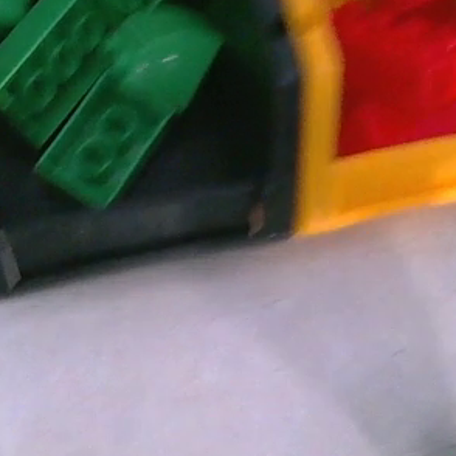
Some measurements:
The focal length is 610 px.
Is the green lego brick seen at (44,69) over 3.5 inches wide?
a: Yes b: No
b: No
Without touching the camera, which way should the green lego brick seen at (44,69) be moved sideways so that it's centred horizontally in the frame?
a: left b: right
b: right
